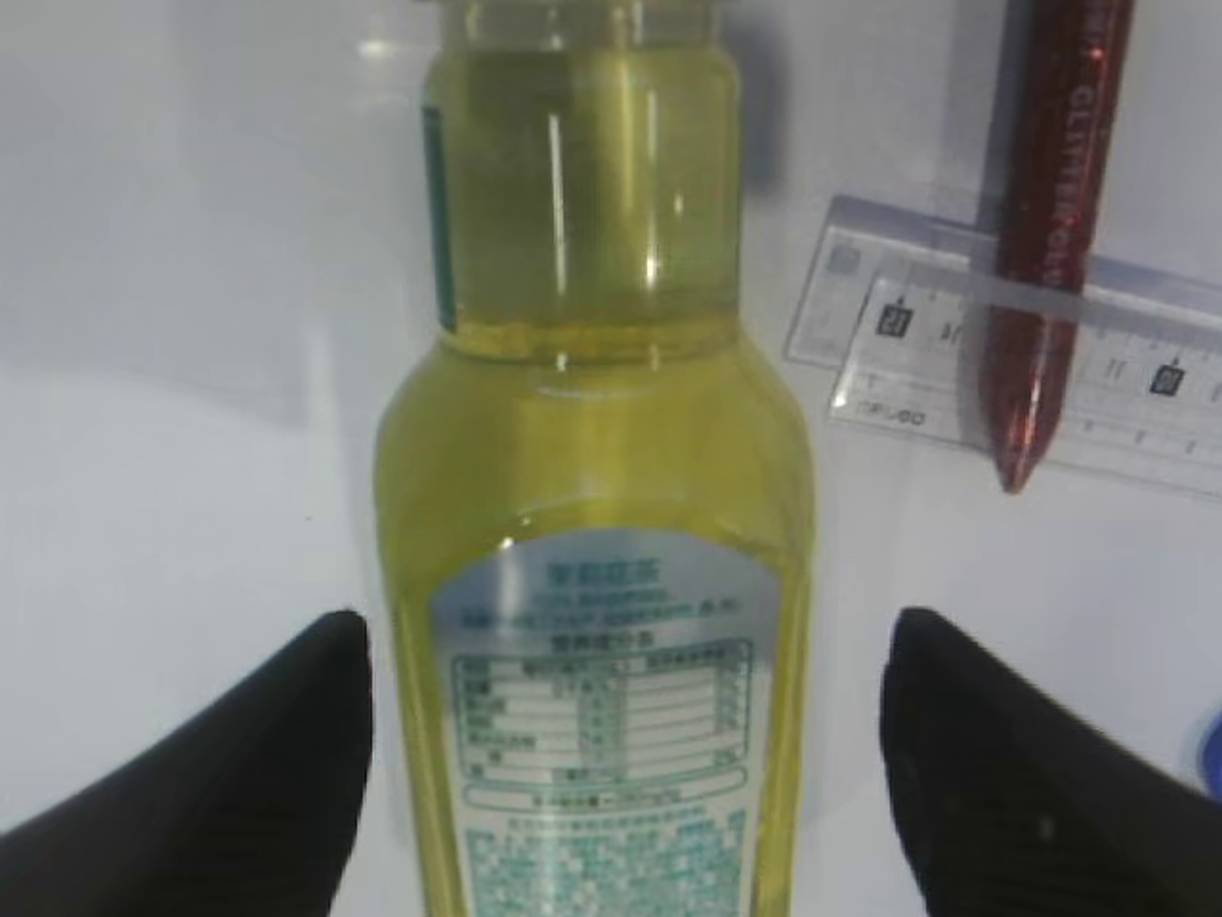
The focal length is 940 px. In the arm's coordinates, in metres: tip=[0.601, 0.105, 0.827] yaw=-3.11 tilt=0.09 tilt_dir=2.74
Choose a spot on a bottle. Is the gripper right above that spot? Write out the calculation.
Bottle: pixel (592, 476)
Spot straight below the gripper: (629, 675)
Gap right in the picture ≈ -0.005 m
Gap up in the picture ≈ 0.027 m
Picture right, in the arm's axes = (cos(yaw), sin(yaw)) = (cos(-3.11), sin(-3.11)) = (-1.000, -0.032)
Picture up, in the arm's axes = (-sin(yaw), cos(yaw)) = (0.032, -1.000)
Move = gap right * picture right + gap up * picture up = -0.005 * (-1.000, -0.032) + 0.027 * (0.032, -1.000) = (0.006, -0.027) m
Goal = tip + move = (0.601, 0.105) + (0.006, -0.027) = (0.607, 0.078) m
Length of the move = sqrt(0.006^2 + (-0.027)^2) = 0.028 m
Lined up (within 0.02 m)? 0.028 >= 0.02, so no
